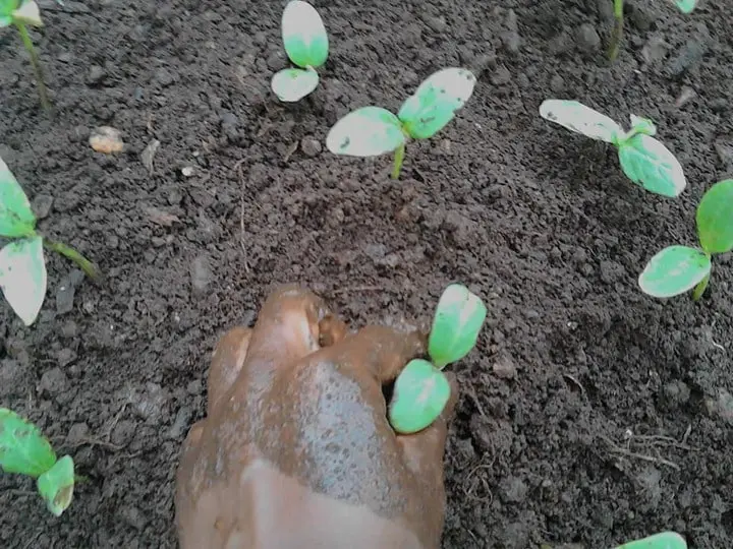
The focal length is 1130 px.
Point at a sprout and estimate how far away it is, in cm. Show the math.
Position in the image: (628, 144)
Endpoints: (547, 100), (686, 184)
Apparent size = √((686 - 547)² + (184 - 100)²) = 162 px
Physical size ≈ 6.2 cm
Distance from the camera = focal length × physical size / apparent size = 1130 × 6.2 / 162 = 43.2 cm
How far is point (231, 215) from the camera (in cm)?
46.1
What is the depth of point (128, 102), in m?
0.480
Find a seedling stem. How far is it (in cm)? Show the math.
Position in the image: (35, 64)
Endpoints: (19, 21), (49, 109)
Apparent size = √((49 - 19)² + (109 - 21)²) = 93 px
Physical size ≈ 3.8 cm
Distance from the camera = focal length × physical size / apparent size = 1130 × 3.8 / 93 = 46.2 cm
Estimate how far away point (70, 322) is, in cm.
44.2
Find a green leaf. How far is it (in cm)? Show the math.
Position in the image: (580, 119)
Endpoints: (541, 105), (619, 134)
Apparent size = √((619 - 541)² + (134 - 105)²) = 83 px
Physical size ≈ 3.2 cm
Distance from the camera = focal length × physical size / apparent size = 1130 × 3.2 / 83 = 43.6 cm
